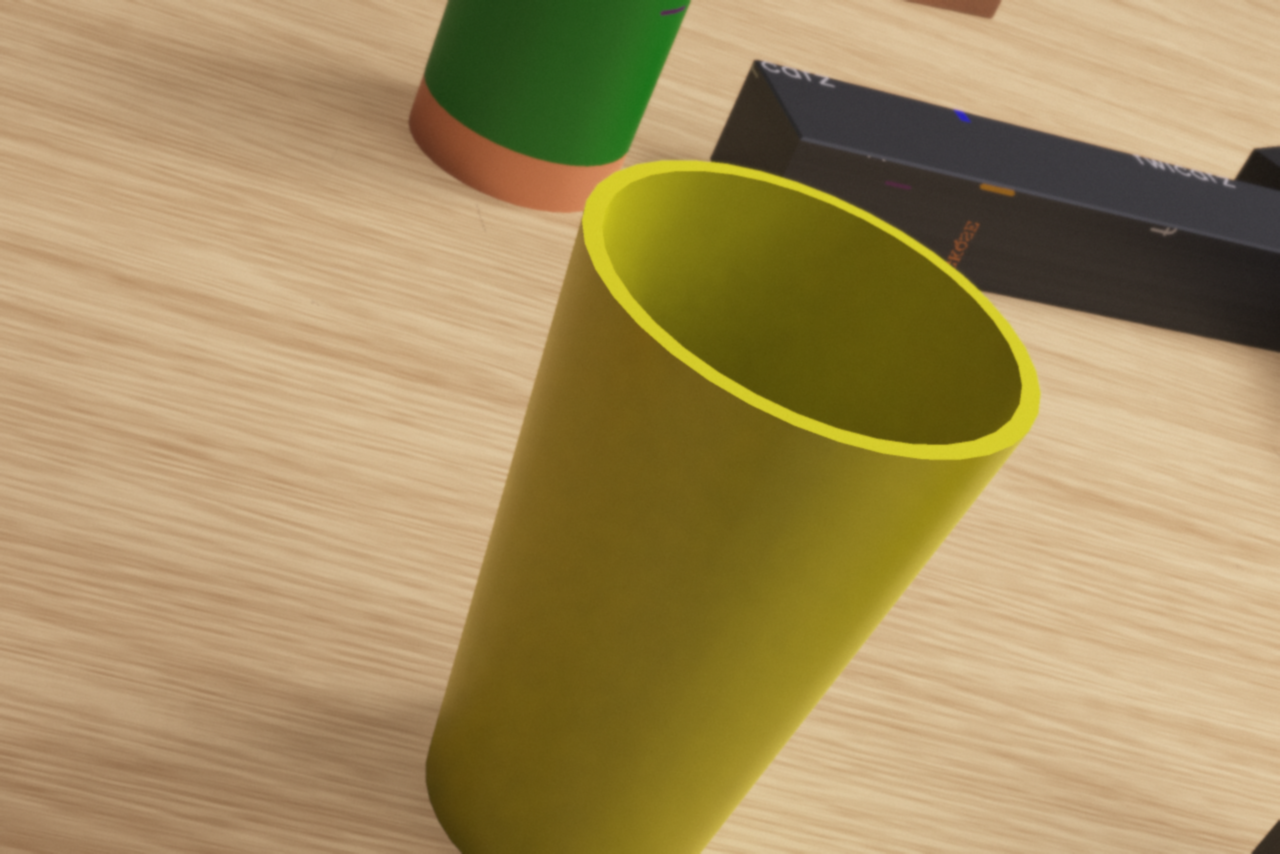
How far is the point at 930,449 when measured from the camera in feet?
0.802

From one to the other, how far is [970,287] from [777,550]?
0.211ft

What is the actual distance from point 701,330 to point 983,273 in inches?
10.49

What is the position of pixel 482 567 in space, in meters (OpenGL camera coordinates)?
(-0.025, -0.023, -0.295)

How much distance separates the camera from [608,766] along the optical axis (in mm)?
281

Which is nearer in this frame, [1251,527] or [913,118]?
[1251,527]

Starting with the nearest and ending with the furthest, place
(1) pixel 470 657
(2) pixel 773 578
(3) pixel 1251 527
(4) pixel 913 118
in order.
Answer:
(2) pixel 773 578, (1) pixel 470 657, (3) pixel 1251 527, (4) pixel 913 118

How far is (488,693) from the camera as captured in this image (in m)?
0.290

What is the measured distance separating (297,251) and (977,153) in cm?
21.6

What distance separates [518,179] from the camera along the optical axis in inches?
19.22

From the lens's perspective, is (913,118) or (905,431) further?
(913,118)

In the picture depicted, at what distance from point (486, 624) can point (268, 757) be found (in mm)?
50

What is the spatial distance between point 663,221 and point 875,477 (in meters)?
0.066

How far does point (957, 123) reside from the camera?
1.835 ft

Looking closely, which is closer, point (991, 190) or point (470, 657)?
point (470, 657)

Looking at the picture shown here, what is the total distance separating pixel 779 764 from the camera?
1.162 ft

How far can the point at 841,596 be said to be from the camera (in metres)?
0.260

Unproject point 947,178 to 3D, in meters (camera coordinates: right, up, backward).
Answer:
(0.088, 0.071, -0.527)

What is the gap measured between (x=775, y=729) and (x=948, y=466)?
0.196 feet

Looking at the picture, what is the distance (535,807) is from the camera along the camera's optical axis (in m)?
0.292

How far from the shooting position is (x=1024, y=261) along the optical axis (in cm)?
55.3

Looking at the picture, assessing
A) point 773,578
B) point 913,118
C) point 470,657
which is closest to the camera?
point 773,578

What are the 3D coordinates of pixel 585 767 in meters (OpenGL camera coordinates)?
(-0.008, -0.053, -0.283)
